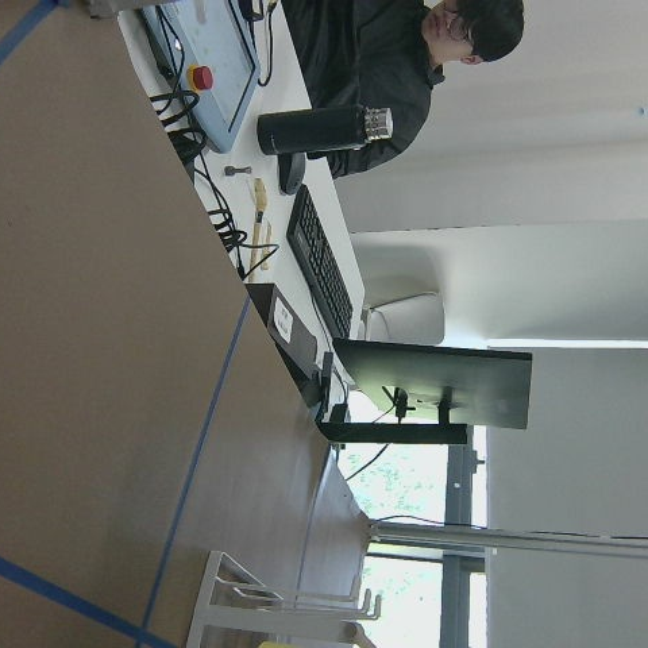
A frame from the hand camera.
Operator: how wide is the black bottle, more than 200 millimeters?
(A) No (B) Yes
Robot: (A) No
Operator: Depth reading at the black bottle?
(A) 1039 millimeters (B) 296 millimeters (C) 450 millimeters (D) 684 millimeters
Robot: (A) 1039 millimeters
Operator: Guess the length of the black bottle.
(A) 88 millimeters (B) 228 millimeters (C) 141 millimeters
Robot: (B) 228 millimeters
